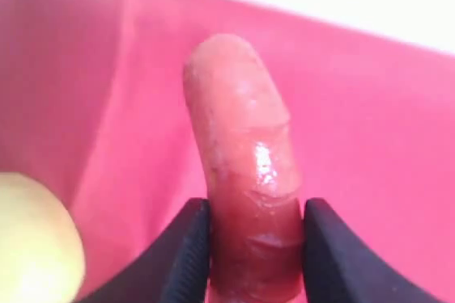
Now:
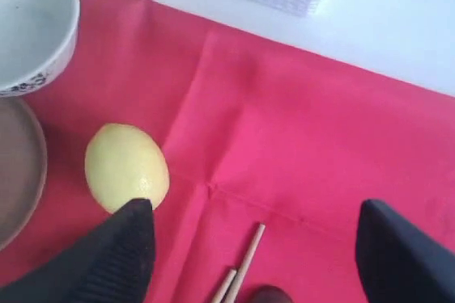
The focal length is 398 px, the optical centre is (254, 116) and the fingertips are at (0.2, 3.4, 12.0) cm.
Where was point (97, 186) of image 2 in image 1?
out of view
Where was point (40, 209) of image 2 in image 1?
out of view
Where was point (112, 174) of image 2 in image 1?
out of view
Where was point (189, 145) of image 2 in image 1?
[113, 200]
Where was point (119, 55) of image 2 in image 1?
out of view
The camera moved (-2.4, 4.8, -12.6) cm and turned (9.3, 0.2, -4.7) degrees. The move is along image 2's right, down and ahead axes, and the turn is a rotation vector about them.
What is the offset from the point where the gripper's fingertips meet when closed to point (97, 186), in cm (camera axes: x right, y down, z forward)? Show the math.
Same point in image 1: out of view, so can't triangulate
Depth by eye ≈ 27.8 cm
Right of the camera ≈ -10.8 cm
Down from the camera ≈ 4.9 cm
From the fingertips = (right, down, depth) − fingertips = (-10.8, 4.9, 27.8) − (0.2, 3.4, 12.0) = (-11.0, 1.5, 15.8) cm
Between the fingers? no
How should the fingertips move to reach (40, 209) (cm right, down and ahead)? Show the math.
Same point in image 1: out of view, so can't triangulate
Depth by eye ≈ 32.2 cm
Right of the camera ≈ -17.0 cm
Down from the camera ≈ 7.5 cm
From the fingertips = (right, down, depth) − fingertips = (-17.0, 7.5, 32.2) − (0.2, 3.4, 12.0) = (-17.2, 4.1, 20.2) cm
Between the fingers? no
